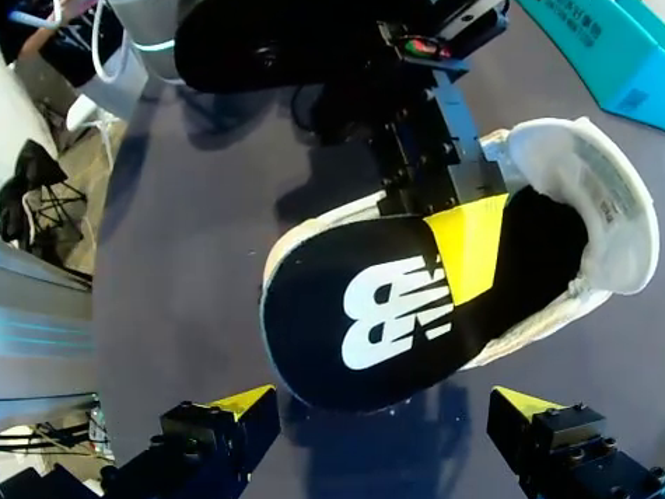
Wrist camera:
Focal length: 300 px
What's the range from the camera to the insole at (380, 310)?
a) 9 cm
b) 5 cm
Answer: a
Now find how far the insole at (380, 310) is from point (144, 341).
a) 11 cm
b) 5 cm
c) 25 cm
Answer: c
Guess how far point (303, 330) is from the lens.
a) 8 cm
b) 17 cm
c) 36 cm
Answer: a
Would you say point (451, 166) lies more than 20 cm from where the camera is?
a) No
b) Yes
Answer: a
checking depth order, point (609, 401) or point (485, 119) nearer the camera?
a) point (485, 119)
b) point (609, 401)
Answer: b
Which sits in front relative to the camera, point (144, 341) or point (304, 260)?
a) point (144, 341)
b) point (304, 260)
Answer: b
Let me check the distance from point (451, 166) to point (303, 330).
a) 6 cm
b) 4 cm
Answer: a
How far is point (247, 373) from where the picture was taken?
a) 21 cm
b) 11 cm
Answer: a
